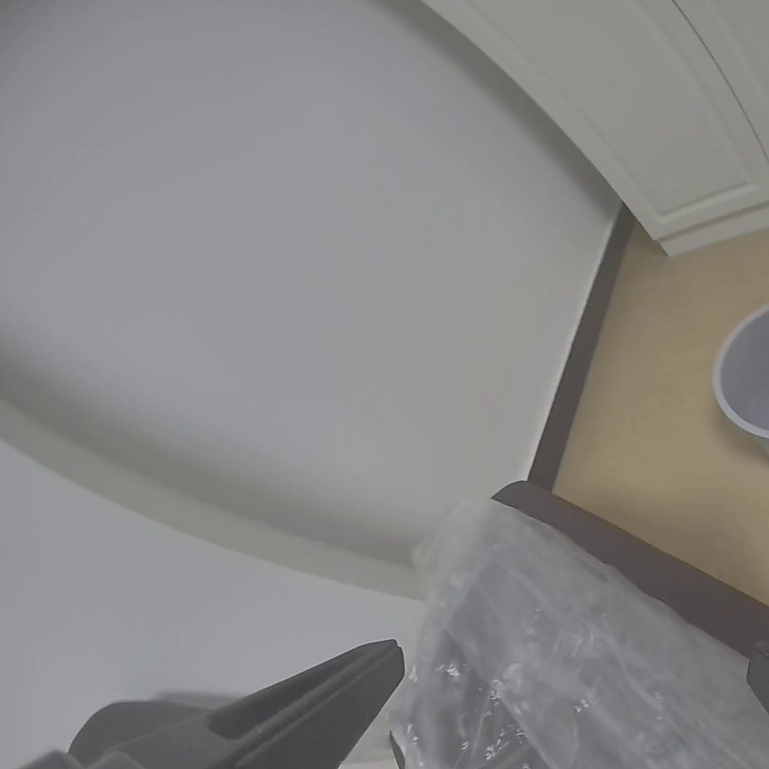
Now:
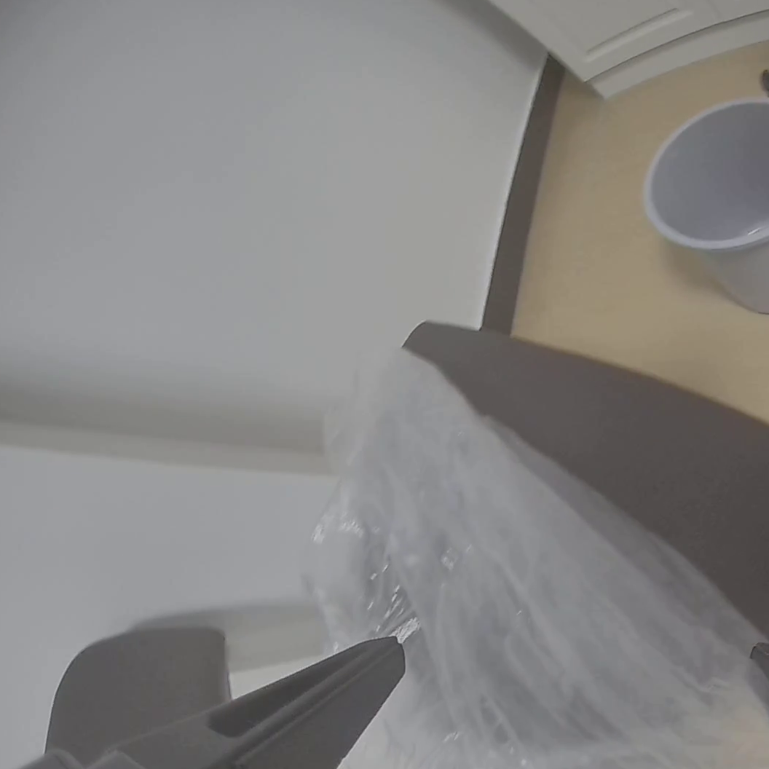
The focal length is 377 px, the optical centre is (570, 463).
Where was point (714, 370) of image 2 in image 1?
[754, 531]
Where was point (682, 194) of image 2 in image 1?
[743, 375]
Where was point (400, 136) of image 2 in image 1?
[488, 269]
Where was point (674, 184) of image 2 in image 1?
[737, 366]
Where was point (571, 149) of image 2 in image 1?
[633, 300]
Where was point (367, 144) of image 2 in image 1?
[459, 272]
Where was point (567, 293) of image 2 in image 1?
[619, 438]
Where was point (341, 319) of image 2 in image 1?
[411, 432]
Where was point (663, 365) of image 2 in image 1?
[706, 520]
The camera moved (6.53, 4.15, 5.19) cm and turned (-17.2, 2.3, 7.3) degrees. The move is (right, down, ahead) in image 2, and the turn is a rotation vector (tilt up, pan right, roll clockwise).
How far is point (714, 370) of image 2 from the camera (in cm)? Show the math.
In image 1: (754, 531)
Lens distortion: too large to triangulate
Depth by eye: about 58.6 cm
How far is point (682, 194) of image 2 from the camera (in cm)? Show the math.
In image 1: (743, 375)
Lens distortion: too large to triangulate
Depth by eye: about 44.2 cm
